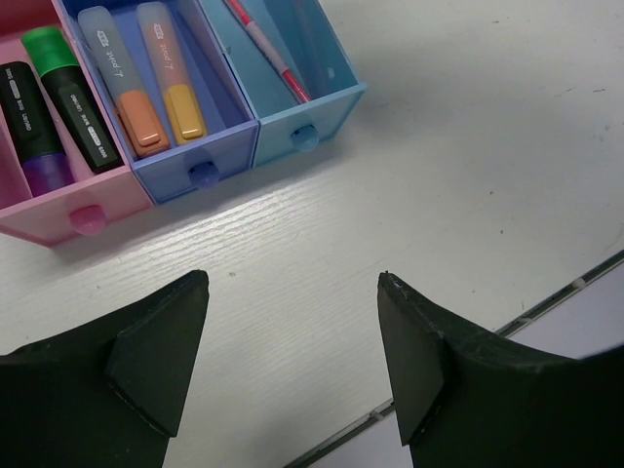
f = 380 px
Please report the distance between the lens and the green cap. 10.2 inches
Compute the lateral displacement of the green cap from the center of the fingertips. left by 6.8 inches
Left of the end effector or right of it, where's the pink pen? left
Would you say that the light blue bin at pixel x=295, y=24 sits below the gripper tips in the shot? no
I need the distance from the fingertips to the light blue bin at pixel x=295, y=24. 8.7 inches
